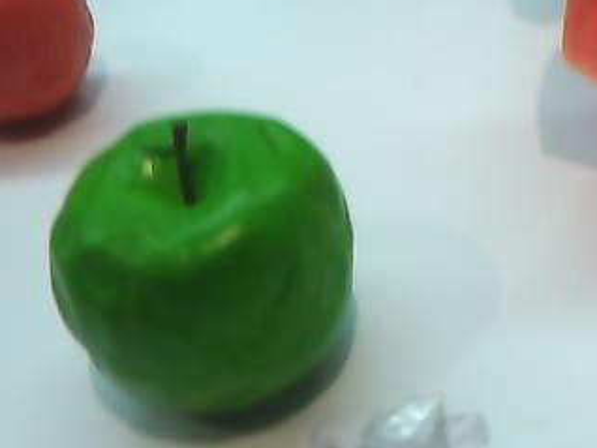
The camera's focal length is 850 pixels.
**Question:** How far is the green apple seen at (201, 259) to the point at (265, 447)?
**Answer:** 7 cm

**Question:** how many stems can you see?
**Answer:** Just one

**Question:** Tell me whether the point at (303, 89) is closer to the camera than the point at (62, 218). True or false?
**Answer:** false

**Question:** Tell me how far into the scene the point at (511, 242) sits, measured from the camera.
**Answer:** 29 cm

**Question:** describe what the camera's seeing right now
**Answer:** A shiny green apple with a dark stem sits on a white surface. Reddish objects are cut off at the upper left and upper right edges, and something clear or silvery and crinkled is at the bottom. The picture is a bit blurry.

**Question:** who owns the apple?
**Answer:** Can't tell from the photo

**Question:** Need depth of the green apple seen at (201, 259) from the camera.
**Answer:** 21 cm

